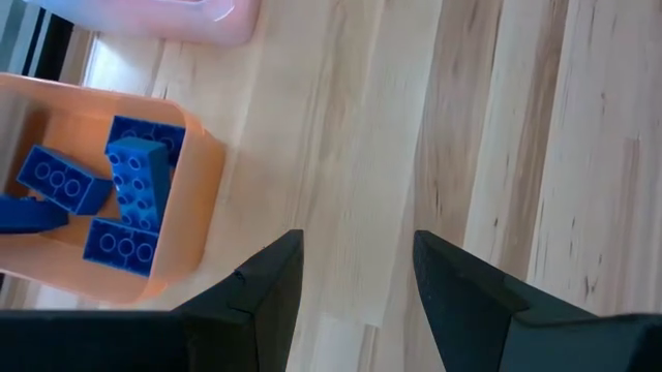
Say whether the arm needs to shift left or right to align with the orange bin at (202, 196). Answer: Left
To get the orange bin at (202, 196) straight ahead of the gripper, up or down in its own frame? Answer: Down
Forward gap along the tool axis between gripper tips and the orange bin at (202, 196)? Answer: 127 mm
